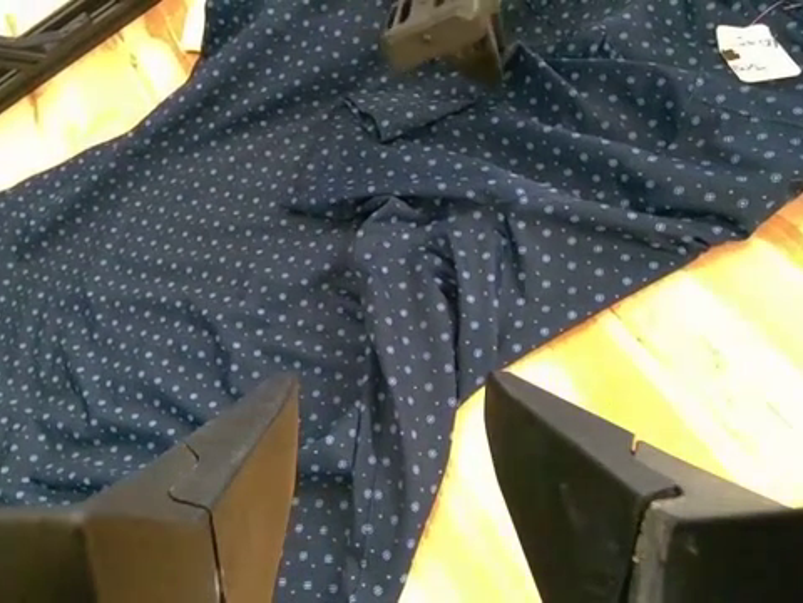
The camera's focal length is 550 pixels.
1. In the photo, does the white tag near [760, 61] lie right or left of the dark navy garment near [350, 226]?
(A) left
(B) right
B
2. In image coordinates, must the dark navy garment near [350, 226] move up or down to reach the white tag near [760, 61]?
(A) down
(B) up
B
